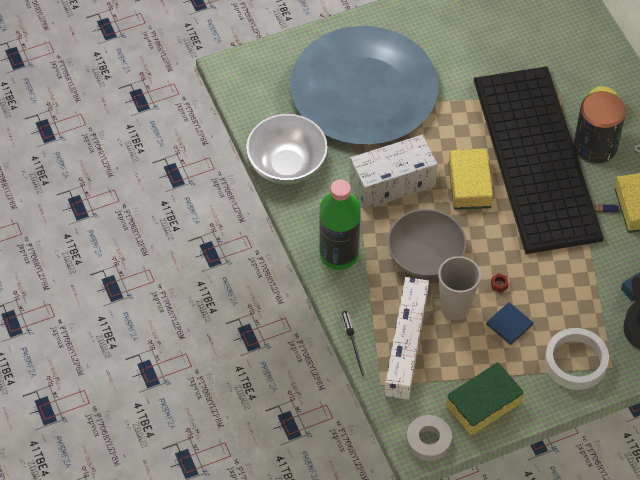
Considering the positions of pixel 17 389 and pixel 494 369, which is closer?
pixel 494 369

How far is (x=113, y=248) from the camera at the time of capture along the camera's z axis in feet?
13.10

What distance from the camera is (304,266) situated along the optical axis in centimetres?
313.1

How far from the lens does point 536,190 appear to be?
3.19m

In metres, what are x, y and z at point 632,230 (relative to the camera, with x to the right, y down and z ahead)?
(0.509, -0.015, 3.164)

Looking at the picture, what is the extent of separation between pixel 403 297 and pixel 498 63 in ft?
1.75

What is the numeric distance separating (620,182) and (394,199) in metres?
0.37

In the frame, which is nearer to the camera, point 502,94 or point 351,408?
point 502,94

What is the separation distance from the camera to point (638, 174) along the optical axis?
3186 mm

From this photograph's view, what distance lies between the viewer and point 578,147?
127.23 inches

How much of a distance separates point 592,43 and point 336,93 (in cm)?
46.1

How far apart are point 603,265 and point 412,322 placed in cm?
34.4

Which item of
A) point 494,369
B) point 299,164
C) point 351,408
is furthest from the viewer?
point 351,408

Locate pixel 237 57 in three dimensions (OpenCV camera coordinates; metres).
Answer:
(-0.143, -0.316, 3.360)

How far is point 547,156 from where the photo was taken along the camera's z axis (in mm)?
3228

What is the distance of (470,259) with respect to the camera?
9.897 feet

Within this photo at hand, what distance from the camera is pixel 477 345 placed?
3.05m
